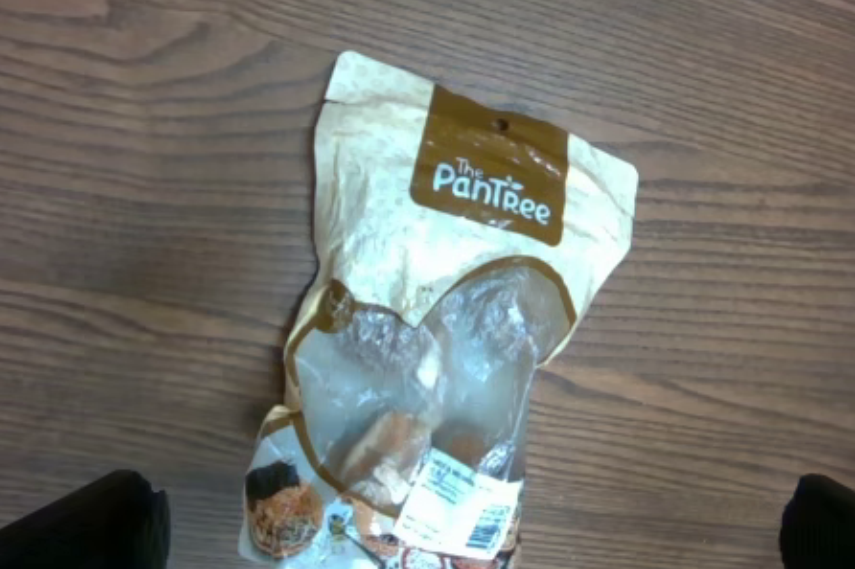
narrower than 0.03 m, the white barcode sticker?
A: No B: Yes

A: No

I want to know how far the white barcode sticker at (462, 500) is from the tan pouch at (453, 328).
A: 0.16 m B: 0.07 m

B: 0.07 m

